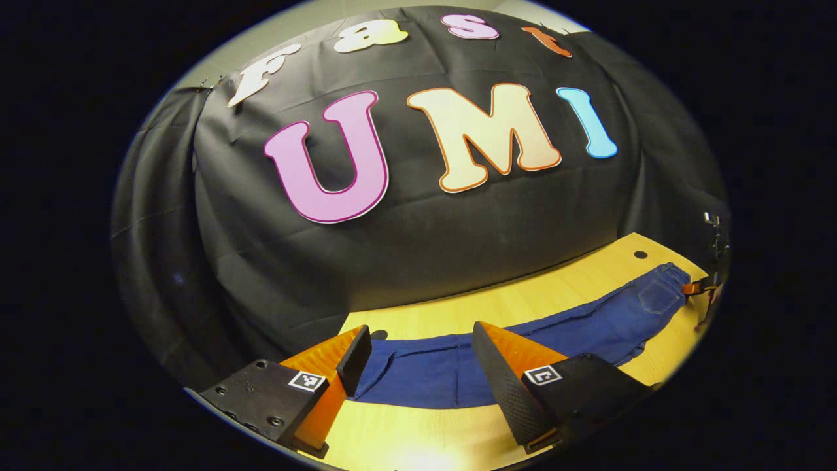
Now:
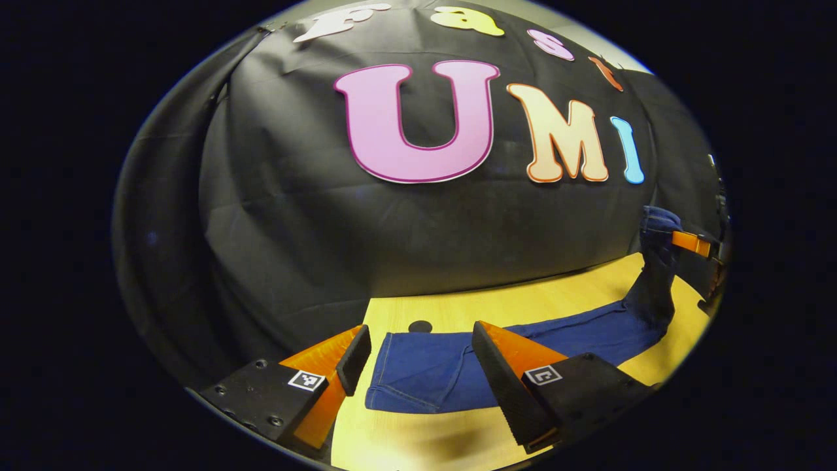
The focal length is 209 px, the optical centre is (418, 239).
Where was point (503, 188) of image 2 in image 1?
[420, 207]
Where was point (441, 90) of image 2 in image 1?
[338, 133]
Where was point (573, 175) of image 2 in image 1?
[505, 172]
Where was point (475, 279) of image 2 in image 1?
[428, 291]
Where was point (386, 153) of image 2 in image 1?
[314, 202]
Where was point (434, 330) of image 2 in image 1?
[390, 337]
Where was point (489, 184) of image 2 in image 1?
[403, 208]
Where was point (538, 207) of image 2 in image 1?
[467, 215]
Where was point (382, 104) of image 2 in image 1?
[299, 162]
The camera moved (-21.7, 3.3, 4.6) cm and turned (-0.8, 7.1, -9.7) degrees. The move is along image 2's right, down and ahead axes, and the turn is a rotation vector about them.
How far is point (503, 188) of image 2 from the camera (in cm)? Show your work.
In image 1: (420, 207)
Lens distortion: too large to triangulate
Depth ~ 40.2 cm
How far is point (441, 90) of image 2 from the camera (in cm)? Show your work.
In image 1: (338, 133)
Lens distortion: too large to triangulate
Depth ~ 30.3 cm
